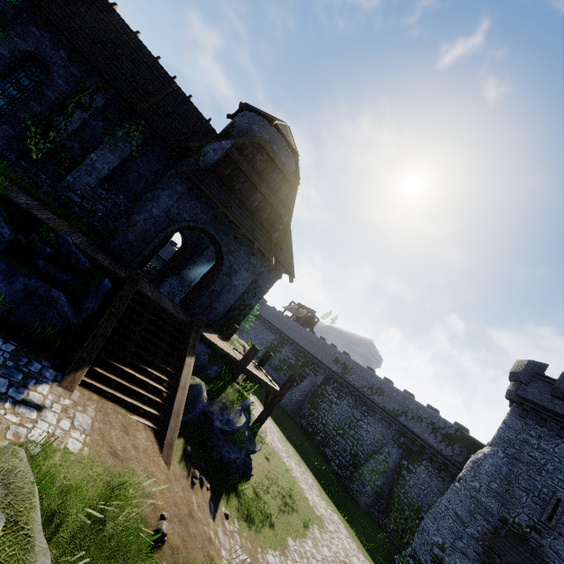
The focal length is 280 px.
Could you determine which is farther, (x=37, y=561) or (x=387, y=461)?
(x=387, y=461)

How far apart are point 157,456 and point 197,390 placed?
277cm

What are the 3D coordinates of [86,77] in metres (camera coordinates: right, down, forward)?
(-8.85, -9.29, 12.78)

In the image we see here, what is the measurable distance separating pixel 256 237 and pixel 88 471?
10.9 meters

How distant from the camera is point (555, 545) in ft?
50.8

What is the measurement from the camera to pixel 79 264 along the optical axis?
27.5ft

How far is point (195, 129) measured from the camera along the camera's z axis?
15961 millimetres

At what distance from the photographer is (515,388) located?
20.5 meters

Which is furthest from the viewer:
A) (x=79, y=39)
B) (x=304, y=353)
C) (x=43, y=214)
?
(x=304, y=353)

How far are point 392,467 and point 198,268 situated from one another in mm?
24191

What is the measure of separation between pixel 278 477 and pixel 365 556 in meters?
6.26

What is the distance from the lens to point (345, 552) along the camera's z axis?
14172 millimetres

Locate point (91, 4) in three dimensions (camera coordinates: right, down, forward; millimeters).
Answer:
(-8827, -12823, 13047)

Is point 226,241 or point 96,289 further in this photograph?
point 226,241

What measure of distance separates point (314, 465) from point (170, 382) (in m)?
19.5

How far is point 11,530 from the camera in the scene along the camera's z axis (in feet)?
11.0

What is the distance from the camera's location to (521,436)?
19.1m

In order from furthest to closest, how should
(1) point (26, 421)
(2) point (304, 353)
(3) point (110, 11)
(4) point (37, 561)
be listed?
(2) point (304, 353) > (3) point (110, 11) > (1) point (26, 421) > (4) point (37, 561)

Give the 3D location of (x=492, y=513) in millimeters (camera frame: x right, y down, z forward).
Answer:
(13043, 14355, 17500)

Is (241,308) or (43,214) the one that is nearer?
(43,214)

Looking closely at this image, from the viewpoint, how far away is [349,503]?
71.7 feet

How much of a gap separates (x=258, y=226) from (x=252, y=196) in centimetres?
154

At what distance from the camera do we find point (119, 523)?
17.1 feet
